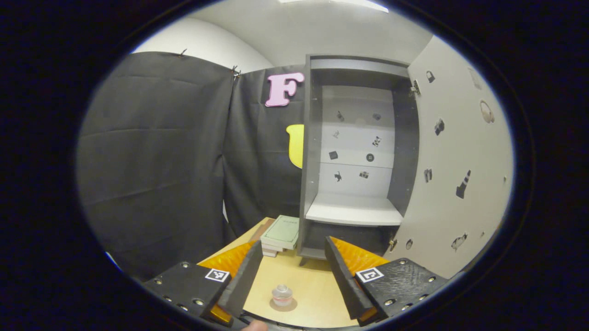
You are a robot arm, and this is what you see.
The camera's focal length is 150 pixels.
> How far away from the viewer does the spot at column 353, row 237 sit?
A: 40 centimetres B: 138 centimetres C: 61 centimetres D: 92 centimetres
C
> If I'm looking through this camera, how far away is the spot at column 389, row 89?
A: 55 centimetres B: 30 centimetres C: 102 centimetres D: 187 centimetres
A
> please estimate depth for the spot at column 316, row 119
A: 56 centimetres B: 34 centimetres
A
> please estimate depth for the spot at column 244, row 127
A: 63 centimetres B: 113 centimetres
B
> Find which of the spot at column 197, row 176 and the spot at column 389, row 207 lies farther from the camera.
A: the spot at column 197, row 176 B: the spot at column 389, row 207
A
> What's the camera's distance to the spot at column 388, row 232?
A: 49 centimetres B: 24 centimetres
A
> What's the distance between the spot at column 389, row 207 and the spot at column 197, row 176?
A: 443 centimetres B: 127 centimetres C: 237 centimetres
B
